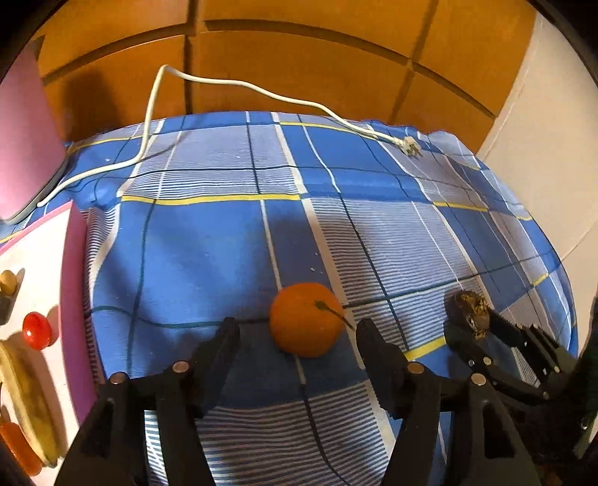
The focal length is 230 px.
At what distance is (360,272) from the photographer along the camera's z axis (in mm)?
169

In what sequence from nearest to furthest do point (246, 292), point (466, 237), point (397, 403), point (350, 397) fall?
point (397, 403) < point (350, 397) < point (246, 292) < point (466, 237)

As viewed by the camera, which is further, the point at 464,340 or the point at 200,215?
the point at 200,215

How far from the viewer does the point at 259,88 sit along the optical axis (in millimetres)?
247

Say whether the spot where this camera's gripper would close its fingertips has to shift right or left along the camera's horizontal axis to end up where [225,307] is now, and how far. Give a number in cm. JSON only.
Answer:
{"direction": "left", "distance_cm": 4.3}

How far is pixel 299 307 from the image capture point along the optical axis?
114mm

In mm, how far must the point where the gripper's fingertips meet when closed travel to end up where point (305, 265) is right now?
46

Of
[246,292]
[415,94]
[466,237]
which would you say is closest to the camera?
[246,292]

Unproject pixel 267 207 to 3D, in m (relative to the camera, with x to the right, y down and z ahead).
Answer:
(-0.025, -0.045, 0.189)

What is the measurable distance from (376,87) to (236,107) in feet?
0.844

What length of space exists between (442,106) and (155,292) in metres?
0.609

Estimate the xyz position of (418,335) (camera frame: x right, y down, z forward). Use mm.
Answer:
(89, 55, 146)

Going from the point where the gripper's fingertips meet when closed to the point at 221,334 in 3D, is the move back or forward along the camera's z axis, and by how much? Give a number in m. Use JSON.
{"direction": "back", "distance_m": 0.037}

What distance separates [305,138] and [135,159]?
21.0 cm

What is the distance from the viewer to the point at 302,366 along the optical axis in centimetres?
12.2

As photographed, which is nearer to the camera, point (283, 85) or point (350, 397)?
point (350, 397)

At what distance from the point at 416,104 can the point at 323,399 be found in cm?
52.8

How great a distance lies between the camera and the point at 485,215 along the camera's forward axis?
0.926 feet

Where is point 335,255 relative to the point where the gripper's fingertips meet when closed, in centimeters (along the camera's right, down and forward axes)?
(2.9, -3.8, 4.3)

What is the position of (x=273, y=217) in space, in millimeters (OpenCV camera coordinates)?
(-19, -35, 185)

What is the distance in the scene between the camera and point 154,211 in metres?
0.159

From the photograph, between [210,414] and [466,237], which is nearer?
[210,414]

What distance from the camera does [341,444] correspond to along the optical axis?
0.096 metres

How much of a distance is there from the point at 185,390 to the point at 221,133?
0.935 feet

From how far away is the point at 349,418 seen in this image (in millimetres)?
106

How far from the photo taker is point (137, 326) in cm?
10.5

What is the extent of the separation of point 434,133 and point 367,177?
1.195 ft
